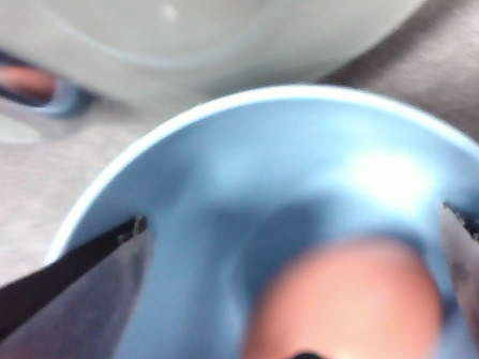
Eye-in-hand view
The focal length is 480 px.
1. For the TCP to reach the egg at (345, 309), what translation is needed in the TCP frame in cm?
1.1 centimeters right, 1.1 centimeters down, 2.0 centimeters back
